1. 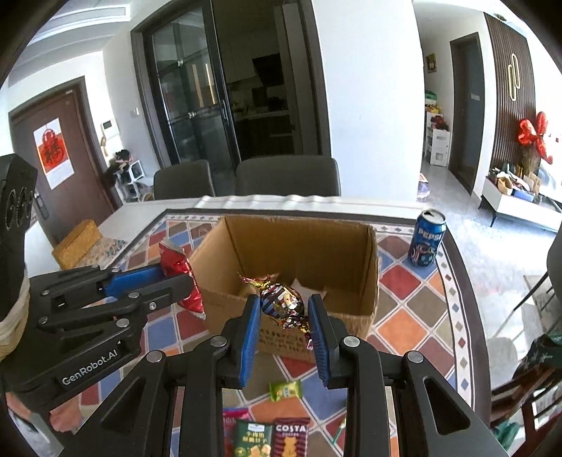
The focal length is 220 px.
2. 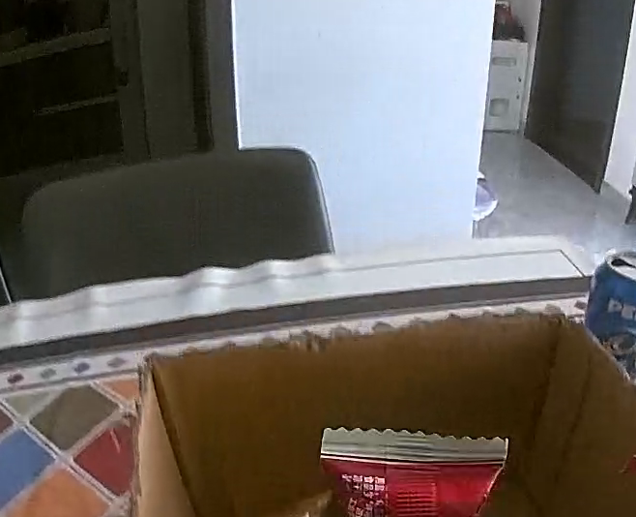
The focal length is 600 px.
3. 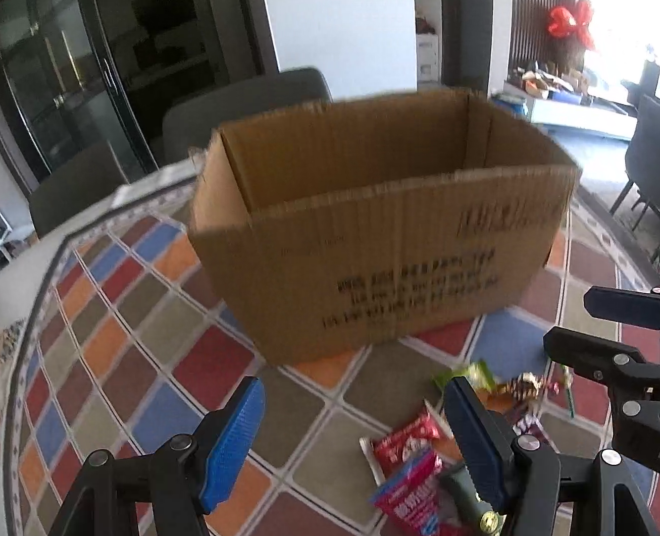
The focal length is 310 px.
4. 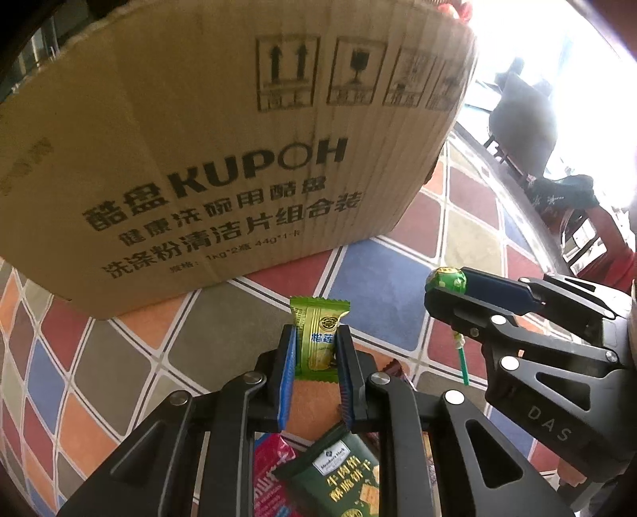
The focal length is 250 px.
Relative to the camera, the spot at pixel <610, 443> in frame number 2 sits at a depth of 0.26 metres.
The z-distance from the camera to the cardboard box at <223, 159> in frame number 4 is 0.07 metres.
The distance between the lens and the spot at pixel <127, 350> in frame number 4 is 0.12 metres.
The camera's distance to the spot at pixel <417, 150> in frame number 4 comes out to 0.09 metres.
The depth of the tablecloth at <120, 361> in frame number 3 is 0.27 metres.
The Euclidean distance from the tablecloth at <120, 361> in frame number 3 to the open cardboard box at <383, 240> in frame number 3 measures 0.30 metres.
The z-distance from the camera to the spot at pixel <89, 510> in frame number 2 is 0.38 metres.
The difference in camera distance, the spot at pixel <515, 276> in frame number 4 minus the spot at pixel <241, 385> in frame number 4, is 0.10 metres.
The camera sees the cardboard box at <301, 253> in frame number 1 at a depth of 0.33 metres.
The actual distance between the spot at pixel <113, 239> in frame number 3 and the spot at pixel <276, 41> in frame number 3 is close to 1.01 metres.
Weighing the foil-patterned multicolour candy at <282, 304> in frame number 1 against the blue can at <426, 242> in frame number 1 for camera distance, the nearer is the foil-patterned multicolour candy.
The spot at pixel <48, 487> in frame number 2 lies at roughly 0.39 metres from the camera.
